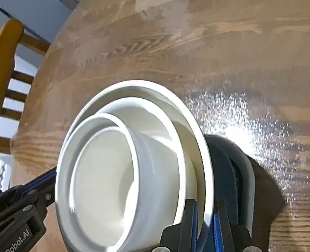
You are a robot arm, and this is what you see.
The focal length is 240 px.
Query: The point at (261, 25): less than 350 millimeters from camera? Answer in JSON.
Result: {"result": true}
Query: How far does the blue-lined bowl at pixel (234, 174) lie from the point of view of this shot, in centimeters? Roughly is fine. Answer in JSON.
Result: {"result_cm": 17}
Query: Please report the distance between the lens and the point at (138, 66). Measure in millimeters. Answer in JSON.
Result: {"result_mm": 312}
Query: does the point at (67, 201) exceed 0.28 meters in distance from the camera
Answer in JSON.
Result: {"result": false}
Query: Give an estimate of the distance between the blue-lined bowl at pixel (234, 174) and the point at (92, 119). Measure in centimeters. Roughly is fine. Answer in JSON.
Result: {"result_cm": 11}
